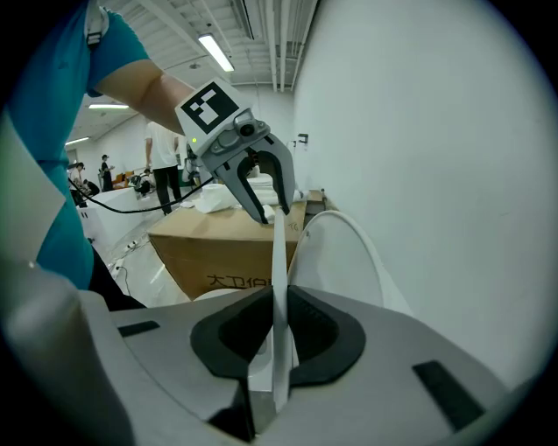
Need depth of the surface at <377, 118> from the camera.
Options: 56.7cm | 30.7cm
30.7cm
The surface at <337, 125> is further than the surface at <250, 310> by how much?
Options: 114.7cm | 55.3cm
55.3cm
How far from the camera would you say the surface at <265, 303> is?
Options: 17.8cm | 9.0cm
9.0cm
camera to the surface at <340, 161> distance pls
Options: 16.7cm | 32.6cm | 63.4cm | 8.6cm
63.4cm
